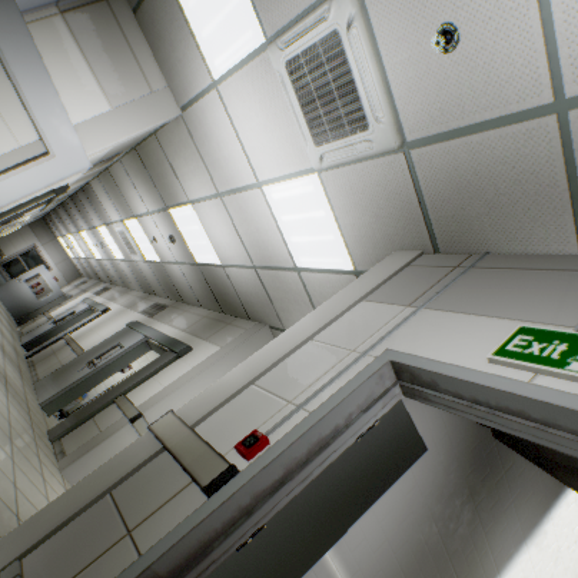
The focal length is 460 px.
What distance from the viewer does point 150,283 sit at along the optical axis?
36.5 ft

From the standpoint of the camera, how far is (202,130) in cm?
520

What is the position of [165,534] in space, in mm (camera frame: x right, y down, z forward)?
(-546, 1083, 1905)

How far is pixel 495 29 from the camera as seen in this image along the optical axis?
2.40 metres

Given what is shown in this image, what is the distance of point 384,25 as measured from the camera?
286 cm

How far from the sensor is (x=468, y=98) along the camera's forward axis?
2.68 m

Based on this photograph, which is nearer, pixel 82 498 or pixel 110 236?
pixel 82 498

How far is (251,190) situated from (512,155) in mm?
2942

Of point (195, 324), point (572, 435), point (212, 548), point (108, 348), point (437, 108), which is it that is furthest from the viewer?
point (108, 348)

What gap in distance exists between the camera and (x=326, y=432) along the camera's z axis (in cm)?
219

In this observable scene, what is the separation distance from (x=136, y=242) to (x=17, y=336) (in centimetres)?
637

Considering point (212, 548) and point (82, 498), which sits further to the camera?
point (82, 498)

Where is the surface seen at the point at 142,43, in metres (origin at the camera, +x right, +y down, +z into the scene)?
(-1.57, -2.58, 5.13)

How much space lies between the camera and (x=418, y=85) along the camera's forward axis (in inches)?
113

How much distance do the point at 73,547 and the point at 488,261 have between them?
9.40 feet

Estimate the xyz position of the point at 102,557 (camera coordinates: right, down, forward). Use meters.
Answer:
(-0.84, 1.21, 1.93)

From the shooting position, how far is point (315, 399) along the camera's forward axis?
2373 mm

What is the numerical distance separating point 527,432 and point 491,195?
1.56m

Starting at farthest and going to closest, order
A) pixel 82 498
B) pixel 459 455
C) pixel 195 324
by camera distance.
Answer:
pixel 195 324
pixel 459 455
pixel 82 498

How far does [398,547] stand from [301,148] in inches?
139

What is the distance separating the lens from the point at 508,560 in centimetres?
473

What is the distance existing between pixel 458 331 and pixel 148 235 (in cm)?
767

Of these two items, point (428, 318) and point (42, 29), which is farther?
point (42, 29)
